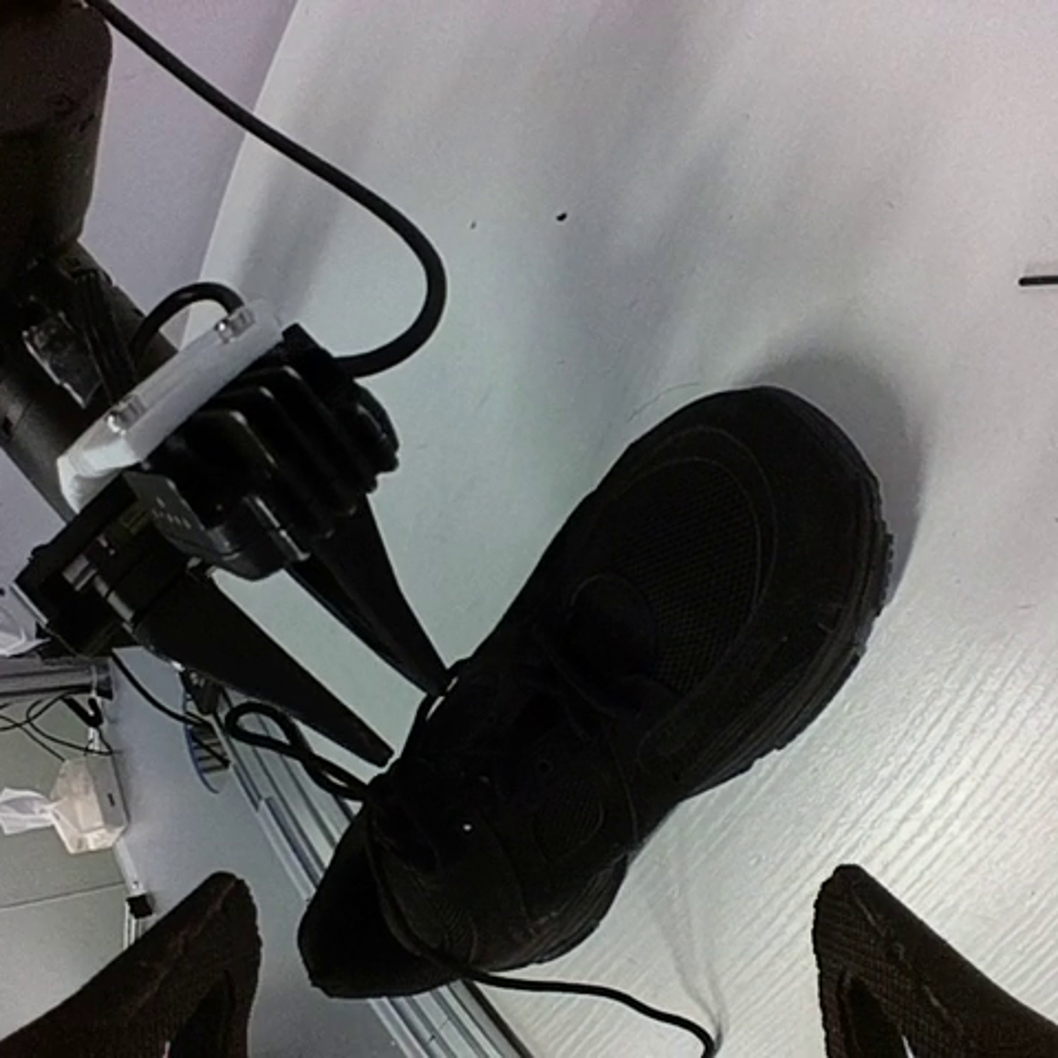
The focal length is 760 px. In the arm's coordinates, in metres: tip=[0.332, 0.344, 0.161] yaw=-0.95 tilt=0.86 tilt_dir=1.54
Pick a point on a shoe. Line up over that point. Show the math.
Shoe: pixel (693, 618)
Where the gripper would land: (905, 698)
Offset right in the picture ≈ -0.040 m
Offset up in the picture ≈ 0.031 m
Picture right, in the arm's axes = (cos(yaw), sin(yaw)) = (cos(-0.95), sin(-0.95)) = (0.582, -0.813)
Picture up, in the arm's axes = (-sin(yaw), cos(yaw)) = (0.813, 0.582)
Move = offset right · picture right + offset up · picture up = -0.040 · (0.582, -0.813) + 0.031 · (0.813, 0.582) = (0.002, 0.051) m
Target = tip + move = (0.332, 0.344) + (0.002, 0.051) = (0.334, 0.395) m
Length of the move = √(0.002² + 0.051²) = 0.051 m
Lined up to begin with (within 0.02 m)? 0.051 ≥ 0.02, so no
